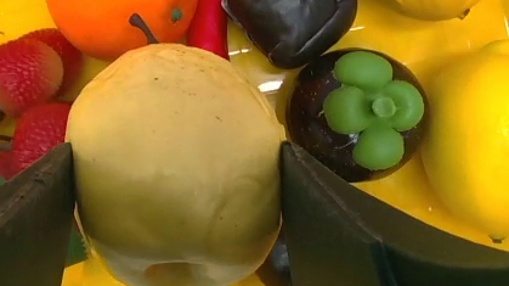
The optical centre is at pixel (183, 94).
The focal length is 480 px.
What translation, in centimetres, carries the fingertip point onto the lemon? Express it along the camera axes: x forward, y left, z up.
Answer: (5.1, -13.6, 0.3)
